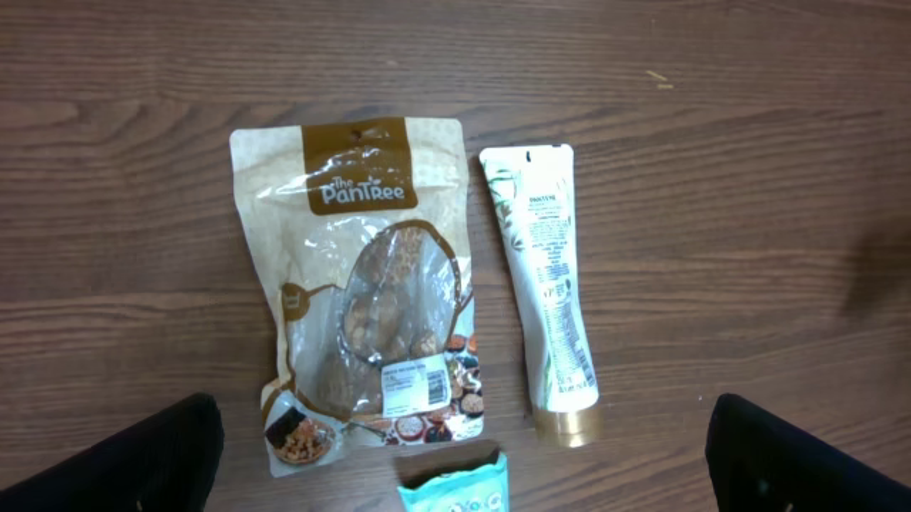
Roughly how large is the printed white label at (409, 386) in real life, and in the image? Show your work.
Physical span ≈ 4.5 cm
Edges: (383, 392), (447, 379)
Span in pixels = √((447 − 383)² + (392 − 379)²) = 65 px
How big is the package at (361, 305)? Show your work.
Physical span ≈ 21.5 cm
Edges: (346, 124), (373, 444)
Span in pixels = √((373 − 346)² + (444 − 124)²) = 321 px
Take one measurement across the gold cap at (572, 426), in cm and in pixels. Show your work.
Physical span ≈ 4.4 cm
Edges: (535, 429), (599, 425)
Span in pixels = √((599 − 535)² + (429 − 425)²) = 64 px
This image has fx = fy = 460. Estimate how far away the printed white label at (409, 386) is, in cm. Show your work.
Distance from the camera = focal length × physical span ÷ span in pixels = 460 × 4.5 ÷ 65 = 31.8 cm
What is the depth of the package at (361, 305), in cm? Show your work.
Distance from the camera = focal length × physical span ÷ span in pixels = 460 × 21.5 ÷ 321 = 30.8 cm
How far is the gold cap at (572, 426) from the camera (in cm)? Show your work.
Distance from the camera = focal length × physical span ÷ span in pixels = 460 × 4.4 ÷ 64 = 31.6 cm
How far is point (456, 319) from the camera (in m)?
0.326
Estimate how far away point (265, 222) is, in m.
0.281
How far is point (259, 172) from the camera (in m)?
0.285
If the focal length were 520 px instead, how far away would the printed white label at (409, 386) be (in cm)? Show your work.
Distance from the camera = focal length × physical span ÷ span in pixels = 520 × 4.5 ÷ 65 = 36.0 cm
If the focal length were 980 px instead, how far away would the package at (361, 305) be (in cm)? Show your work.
Distance from the camera = focal length × physical span ÷ span in pixels = 980 × 21.5 ÷ 321 = 65.6 cm
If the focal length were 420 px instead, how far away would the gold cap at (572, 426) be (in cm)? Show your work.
Distance from the camera = focal length × physical span ÷ span in pixels = 420 × 4.4 ÷ 64 = 28.9 cm
